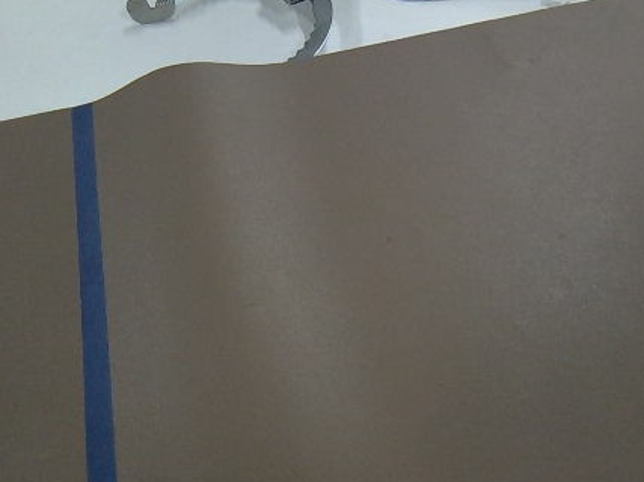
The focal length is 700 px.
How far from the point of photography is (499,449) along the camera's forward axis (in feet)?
0.77

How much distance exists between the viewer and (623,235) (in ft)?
0.92

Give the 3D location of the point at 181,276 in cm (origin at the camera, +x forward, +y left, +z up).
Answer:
(29.2, 5.7, -1.5)

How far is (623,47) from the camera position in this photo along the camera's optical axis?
341 millimetres

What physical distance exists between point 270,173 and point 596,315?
0.15 metres

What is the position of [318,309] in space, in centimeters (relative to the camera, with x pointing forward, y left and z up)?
(27.6, 0.1, -2.7)

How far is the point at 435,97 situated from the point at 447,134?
0.02 m

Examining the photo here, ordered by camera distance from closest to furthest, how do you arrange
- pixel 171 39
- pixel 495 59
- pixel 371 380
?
1. pixel 371 380
2. pixel 495 59
3. pixel 171 39

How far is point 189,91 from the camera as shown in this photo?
0.35m

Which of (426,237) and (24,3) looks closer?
(426,237)

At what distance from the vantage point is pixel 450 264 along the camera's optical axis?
28.1 cm

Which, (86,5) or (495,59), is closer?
(495,59)

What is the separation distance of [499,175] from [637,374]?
10.4cm

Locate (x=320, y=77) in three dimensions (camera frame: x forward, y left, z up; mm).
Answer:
(351, 0, 80)

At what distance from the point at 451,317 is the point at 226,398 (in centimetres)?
9.0

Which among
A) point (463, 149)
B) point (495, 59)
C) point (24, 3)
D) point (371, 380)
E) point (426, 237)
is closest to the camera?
point (371, 380)

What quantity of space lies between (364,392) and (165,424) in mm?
73

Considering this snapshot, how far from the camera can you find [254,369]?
0.26 meters

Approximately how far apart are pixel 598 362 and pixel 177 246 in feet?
0.57

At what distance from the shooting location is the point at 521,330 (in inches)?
10.26

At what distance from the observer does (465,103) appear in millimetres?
331

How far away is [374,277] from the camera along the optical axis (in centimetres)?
28.2
